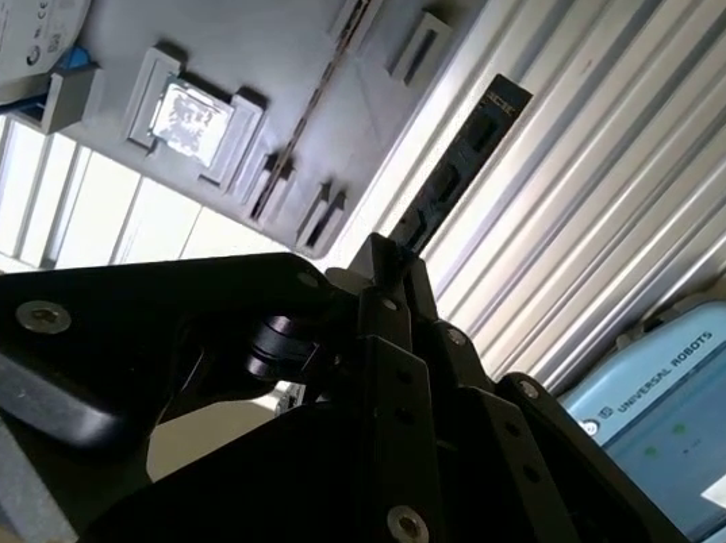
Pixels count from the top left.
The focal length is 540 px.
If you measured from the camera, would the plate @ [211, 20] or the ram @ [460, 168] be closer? It's the ram.
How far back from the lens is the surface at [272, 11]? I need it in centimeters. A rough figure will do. Roughly 28 cm.
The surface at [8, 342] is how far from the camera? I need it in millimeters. The surface at [8, 342] sits about 67 mm away.
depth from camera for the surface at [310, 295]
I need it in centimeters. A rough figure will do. Roughly 11 cm.
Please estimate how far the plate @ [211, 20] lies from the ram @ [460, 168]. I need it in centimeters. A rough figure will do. Roughly 20 cm.
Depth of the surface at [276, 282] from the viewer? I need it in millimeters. The camera is 105 mm from the surface at [276, 282].
